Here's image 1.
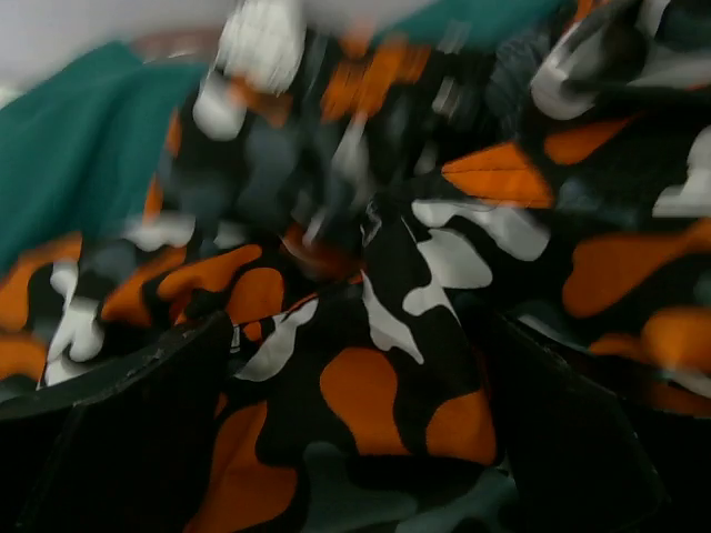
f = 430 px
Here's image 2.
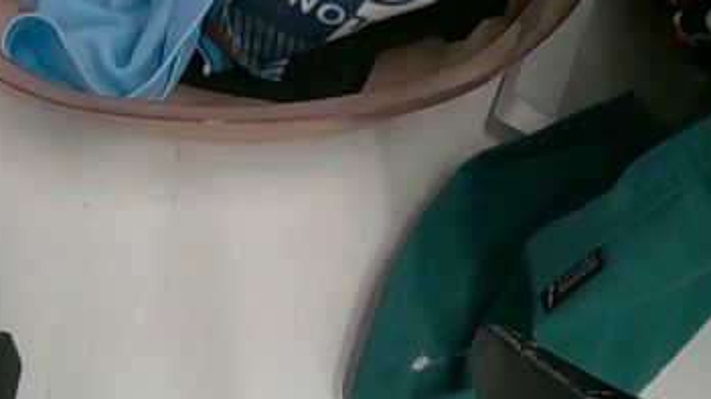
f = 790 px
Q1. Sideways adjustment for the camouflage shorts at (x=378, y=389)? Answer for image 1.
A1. 9 mm to the right

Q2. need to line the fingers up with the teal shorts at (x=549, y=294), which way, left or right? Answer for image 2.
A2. Right

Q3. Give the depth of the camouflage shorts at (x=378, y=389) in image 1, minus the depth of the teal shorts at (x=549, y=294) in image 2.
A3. -237 mm

